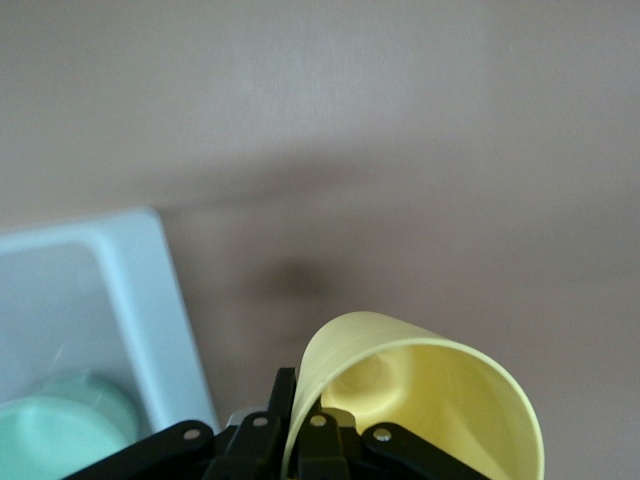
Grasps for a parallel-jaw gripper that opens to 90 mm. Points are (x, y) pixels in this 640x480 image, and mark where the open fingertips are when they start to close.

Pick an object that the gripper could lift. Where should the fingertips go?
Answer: [[126, 360], [197, 344]]

